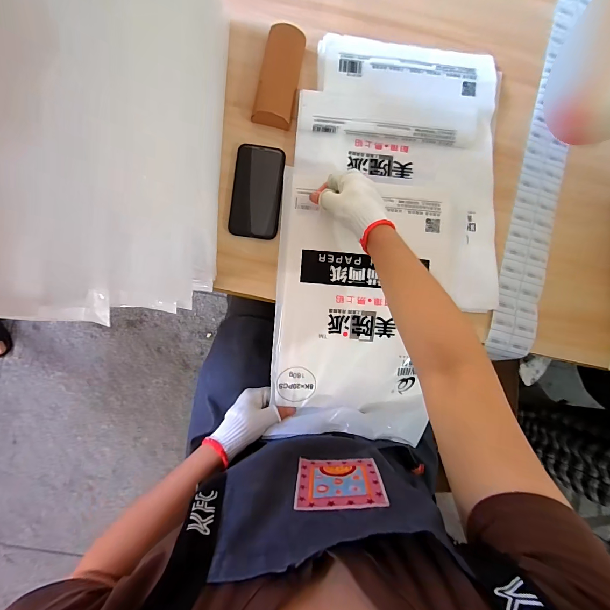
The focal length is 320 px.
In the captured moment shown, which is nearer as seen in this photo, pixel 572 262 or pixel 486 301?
pixel 486 301

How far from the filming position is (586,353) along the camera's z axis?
61.4 centimetres

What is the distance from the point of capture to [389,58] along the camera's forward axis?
0.535 metres

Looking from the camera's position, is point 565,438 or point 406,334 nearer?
point 406,334

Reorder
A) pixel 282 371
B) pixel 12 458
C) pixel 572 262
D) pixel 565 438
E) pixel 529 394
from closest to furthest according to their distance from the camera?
pixel 282 371, pixel 572 262, pixel 565 438, pixel 12 458, pixel 529 394

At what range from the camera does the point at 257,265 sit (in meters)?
0.518

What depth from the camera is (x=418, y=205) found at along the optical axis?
0.524 metres

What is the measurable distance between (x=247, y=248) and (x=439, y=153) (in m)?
0.357

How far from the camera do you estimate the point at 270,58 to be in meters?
0.512

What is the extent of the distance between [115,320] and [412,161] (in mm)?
1216

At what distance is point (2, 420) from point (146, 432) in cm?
50.2

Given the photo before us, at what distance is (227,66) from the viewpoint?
50.7 cm

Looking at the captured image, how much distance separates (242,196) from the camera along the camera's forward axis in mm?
509

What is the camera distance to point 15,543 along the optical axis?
113.6cm

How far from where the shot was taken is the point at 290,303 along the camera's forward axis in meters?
0.497

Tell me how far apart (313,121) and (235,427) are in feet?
1.585

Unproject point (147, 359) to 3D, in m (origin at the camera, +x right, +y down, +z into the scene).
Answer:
(-0.610, 0.212, 1.238)

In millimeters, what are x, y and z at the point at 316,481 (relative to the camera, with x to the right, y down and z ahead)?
(11, 170, 307)

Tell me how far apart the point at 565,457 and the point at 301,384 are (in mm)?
990

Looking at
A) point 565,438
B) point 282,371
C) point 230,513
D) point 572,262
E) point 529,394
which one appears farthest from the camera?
point 529,394

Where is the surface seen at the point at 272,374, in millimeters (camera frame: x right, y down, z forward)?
(-51, 109, 505)

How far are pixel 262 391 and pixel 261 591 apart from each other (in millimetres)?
299

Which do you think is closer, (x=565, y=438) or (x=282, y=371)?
(x=282, y=371)
